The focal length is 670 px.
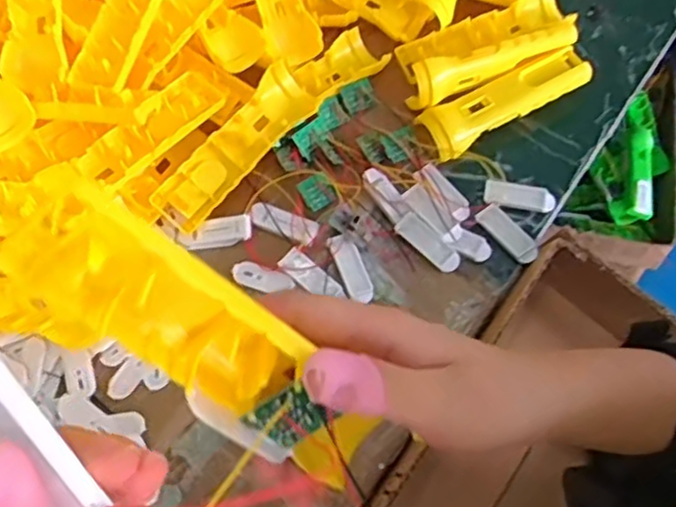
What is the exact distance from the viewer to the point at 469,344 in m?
0.268

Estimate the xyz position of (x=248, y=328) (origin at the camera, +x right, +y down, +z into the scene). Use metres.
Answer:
(-0.029, 0.024, 0.218)

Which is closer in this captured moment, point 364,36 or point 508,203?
point 508,203

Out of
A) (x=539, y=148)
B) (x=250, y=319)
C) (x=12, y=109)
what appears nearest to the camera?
(x=250, y=319)

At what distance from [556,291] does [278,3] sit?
1.179 feet

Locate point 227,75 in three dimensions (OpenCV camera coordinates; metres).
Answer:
(-0.094, -0.151, 0.569)

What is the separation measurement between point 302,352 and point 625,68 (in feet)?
1.797

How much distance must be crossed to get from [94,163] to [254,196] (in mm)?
126

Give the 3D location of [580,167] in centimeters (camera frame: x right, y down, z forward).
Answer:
(21.7, -7.7, 59.5)

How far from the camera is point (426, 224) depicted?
0.550 metres

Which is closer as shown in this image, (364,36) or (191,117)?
(191,117)

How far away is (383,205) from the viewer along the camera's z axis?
55.9 centimetres

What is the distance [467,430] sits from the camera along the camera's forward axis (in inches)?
9.46

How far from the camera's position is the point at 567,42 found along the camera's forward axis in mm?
610

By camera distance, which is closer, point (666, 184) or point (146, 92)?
point (146, 92)

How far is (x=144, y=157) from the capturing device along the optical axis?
514mm

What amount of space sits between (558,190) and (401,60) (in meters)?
0.193

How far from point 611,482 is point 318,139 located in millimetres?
353

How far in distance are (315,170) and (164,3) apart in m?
0.185

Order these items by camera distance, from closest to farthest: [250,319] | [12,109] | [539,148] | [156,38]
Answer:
[250,319] → [12,109] → [156,38] → [539,148]

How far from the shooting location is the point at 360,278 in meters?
0.532

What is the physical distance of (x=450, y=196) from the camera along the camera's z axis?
569 millimetres

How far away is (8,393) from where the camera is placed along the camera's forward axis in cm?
16.4
